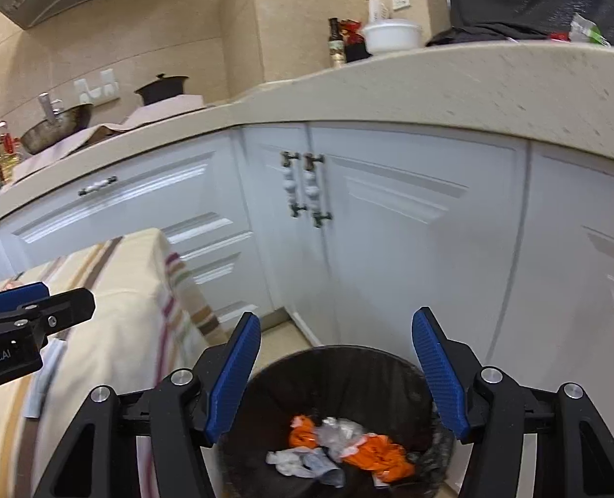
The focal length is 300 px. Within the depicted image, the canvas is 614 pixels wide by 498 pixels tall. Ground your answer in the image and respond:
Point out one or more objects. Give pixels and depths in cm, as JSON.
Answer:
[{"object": "black-lined trash bin", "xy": [278, 383], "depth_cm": 40.5}]

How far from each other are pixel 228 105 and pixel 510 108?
0.72 metres

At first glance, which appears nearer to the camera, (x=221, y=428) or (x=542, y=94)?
(x=221, y=428)

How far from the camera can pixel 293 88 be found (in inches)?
14.71

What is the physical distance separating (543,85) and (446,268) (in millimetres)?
208

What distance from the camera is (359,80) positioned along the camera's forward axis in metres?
0.25

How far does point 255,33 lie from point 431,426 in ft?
3.38

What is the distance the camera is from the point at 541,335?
193 mm

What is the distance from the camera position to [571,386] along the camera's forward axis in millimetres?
55

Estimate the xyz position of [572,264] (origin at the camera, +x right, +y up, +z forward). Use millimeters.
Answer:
(190, -13, 154)

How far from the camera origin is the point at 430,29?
0.67 metres

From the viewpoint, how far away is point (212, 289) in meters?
0.91

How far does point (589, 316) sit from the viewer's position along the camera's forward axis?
14.6 cm

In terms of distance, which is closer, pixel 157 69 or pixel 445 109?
pixel 445 109

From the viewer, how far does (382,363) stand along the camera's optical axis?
0.37 metres

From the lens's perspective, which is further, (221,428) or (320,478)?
(320,478)

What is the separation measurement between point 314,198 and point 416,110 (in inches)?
10.12

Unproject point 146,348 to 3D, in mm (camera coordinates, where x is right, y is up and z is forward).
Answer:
(-155, -94, 248)
